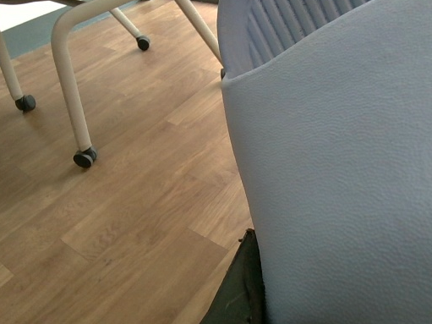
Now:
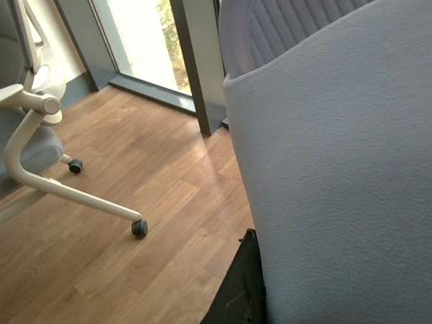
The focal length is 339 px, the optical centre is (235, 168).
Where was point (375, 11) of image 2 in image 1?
moved
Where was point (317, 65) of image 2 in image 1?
moved
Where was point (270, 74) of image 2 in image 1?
moved
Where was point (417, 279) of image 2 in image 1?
moved
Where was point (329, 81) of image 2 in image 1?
moved
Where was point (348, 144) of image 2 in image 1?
moved
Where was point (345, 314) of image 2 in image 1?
on the gripper
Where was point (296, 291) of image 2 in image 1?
on the gripper
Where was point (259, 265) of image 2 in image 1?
on the gripper
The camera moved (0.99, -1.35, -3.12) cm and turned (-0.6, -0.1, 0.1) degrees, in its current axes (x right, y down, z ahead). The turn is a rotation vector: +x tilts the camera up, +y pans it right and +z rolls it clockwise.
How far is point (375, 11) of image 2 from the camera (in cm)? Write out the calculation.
Same point in image 1: it moved, so can't triangulate
Depth by eye ≈ 6.7 cm
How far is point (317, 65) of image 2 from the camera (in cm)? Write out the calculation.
Same point in image 1: it moved, so can't triangulate
Depth by eye ≈ 7.1 cm
